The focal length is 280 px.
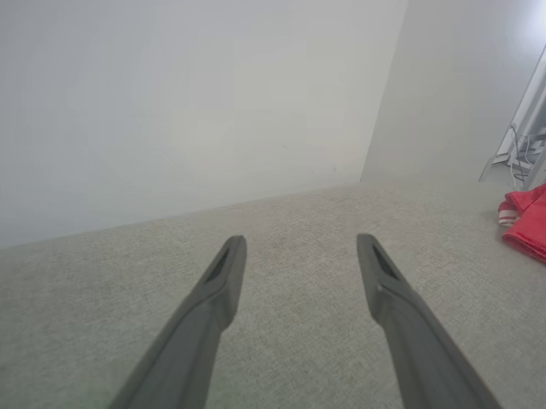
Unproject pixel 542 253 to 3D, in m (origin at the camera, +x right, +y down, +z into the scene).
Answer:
(0.267, 0.050, 0.246)

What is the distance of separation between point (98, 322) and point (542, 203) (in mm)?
450

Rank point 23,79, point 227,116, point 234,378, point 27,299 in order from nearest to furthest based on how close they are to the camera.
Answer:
point 234,378 < point 27,299 < point 23,79 < point 227,116

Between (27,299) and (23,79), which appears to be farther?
(23,79)

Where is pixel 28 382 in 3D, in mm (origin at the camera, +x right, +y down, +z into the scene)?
(-125, 91, 152)

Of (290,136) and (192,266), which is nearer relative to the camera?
(192,266)

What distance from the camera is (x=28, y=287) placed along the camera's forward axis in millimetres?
209

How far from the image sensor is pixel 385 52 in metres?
0.540

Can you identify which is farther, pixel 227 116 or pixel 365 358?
pixel 227 116

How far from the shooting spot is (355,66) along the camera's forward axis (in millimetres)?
521

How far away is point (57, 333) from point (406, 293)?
199mm

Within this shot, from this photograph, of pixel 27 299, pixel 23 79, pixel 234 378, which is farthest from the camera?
pixel 23 79

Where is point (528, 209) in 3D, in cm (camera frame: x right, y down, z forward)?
(30.3, 0.6, 29.6)

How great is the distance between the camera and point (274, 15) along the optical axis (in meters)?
0.400

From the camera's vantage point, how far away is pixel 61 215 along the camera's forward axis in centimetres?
38.5

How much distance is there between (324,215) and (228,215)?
9.8 centimetres

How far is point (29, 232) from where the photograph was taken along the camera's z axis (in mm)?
375

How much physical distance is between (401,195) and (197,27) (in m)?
0.335

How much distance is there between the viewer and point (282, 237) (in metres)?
0.258

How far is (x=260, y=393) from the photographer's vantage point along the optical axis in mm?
145

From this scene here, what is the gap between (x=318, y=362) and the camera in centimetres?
15.8

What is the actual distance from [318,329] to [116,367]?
113 mm

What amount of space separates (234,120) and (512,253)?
1.312 feet
